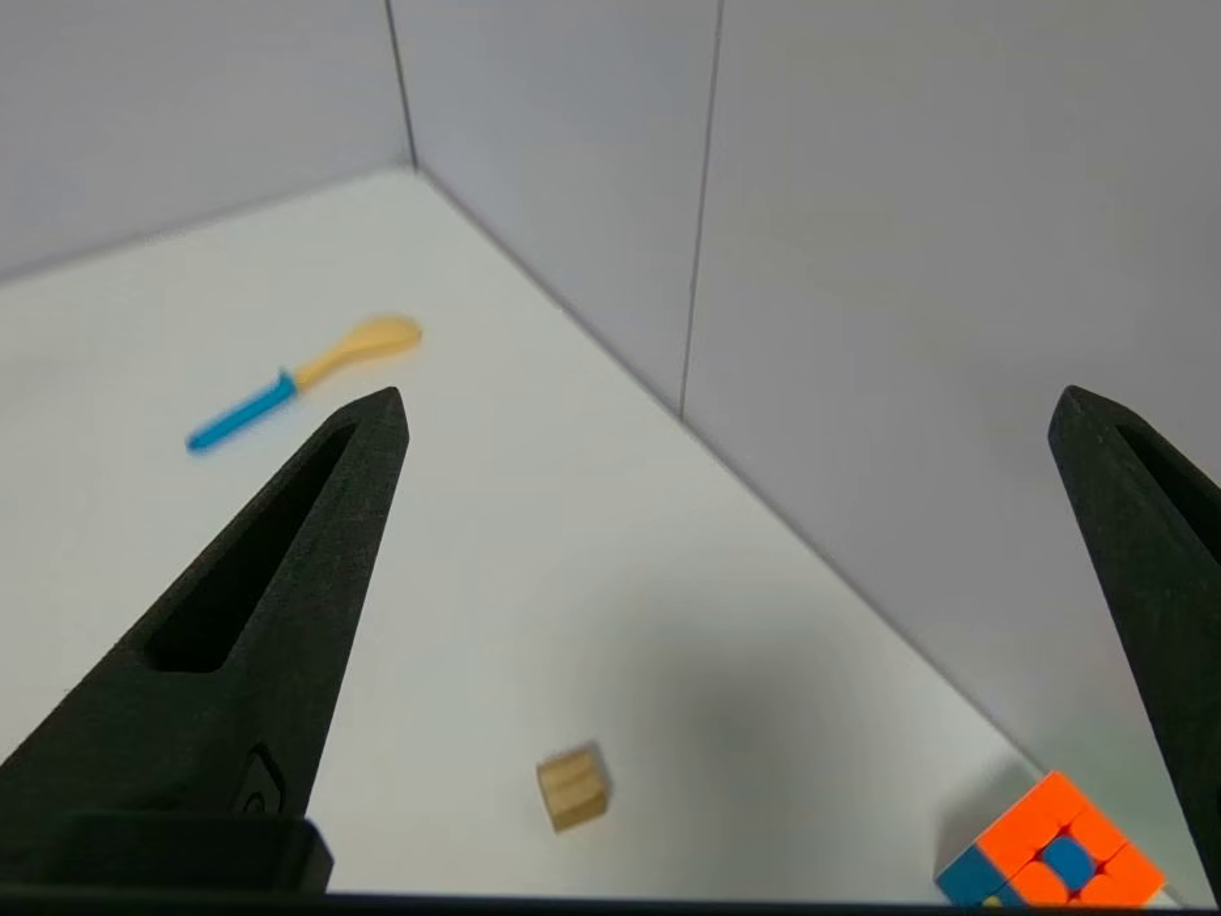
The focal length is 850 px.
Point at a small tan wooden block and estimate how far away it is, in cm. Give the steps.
Position in the image: (571, 787)
Opposite edges: (562, 751), (588, 823)
Apparent size = √((588 - 562)² + (823 - 751)²) = 77 px
Actual size ≈ 3.7 cm
Depth = focal length × actual size / apparent size = 850 × 3.7 / 77 = 40.8 cm
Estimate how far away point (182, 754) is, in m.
0.069
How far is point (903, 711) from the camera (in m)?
0.460
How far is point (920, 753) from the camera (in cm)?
44.3
